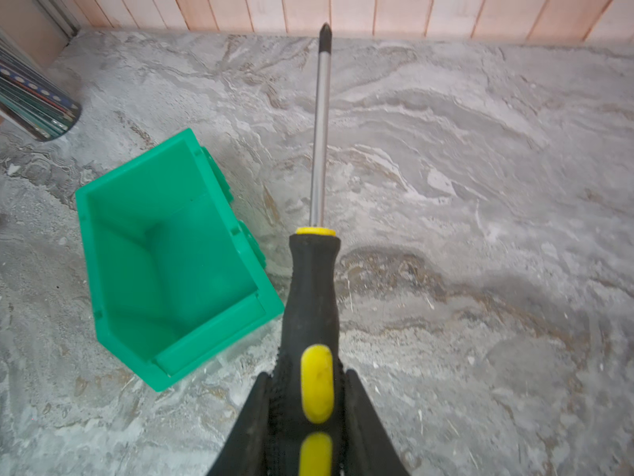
Question: Work out how much farther the surface at [590, 114] lies from the camera than the surface at [603, 435] does. Answer in cm. Leave out the unit.
Answer: 10.3

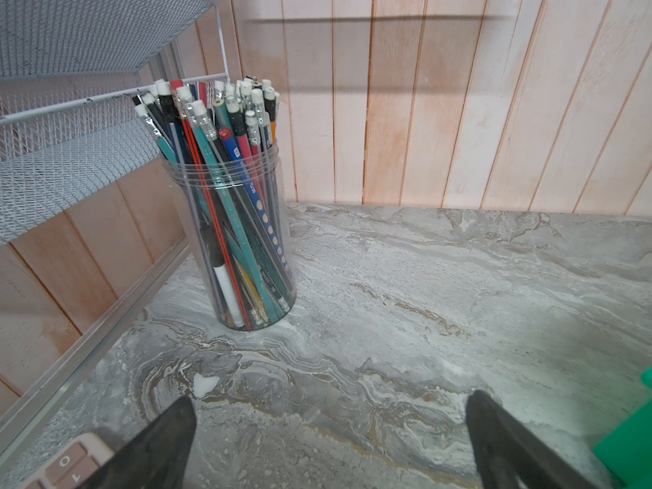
Question: Work out how much farther the surface at [620, 38] lies from the camera than the surface at [299, 318] does. Answer in cm. Leave out the unit.
Answer: 5.7

